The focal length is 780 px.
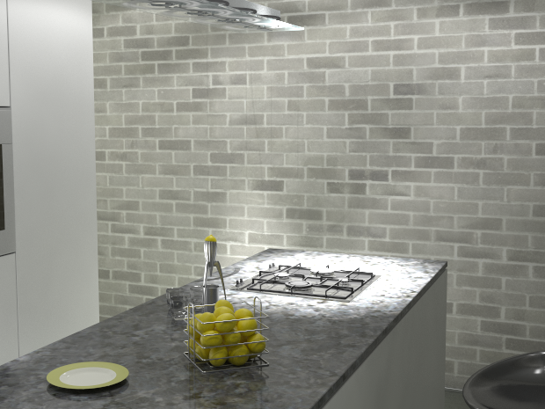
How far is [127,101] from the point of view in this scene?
17.8ft

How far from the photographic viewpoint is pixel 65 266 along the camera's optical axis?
4.07 metres

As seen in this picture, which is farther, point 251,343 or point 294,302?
point 294,302

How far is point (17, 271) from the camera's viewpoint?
3707 millimetres

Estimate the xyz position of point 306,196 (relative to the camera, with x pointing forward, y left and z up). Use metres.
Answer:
(5.03, -0.21, 0.05)

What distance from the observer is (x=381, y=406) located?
8.51ft

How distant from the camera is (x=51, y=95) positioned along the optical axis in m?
3.89

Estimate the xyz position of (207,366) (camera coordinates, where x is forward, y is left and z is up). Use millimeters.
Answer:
(2182, 184, -453)

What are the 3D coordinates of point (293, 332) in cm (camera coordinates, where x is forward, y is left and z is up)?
(252, -6, -41)

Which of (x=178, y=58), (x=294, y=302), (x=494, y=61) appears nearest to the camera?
(x=294, y=302)

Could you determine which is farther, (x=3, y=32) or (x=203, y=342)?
(x=3, y=32)

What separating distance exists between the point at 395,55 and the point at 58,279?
2364mm

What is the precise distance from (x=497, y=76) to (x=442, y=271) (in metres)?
1.46

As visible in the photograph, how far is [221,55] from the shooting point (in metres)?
5.14

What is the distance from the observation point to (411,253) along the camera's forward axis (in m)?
4.83

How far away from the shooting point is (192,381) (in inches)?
81.1

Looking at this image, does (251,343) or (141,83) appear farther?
(141,83)

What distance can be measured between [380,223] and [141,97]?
1.87 meters

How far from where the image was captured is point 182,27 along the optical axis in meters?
5.22

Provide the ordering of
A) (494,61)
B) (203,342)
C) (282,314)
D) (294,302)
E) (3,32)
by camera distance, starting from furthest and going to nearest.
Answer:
1. (494,61)
2. (3,32)
3. (294,302)
4. (282,314)
5. (203,342)

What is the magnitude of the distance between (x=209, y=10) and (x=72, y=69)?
1592mm

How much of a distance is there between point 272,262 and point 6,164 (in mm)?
1335

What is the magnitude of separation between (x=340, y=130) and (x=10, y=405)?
11.0 ft
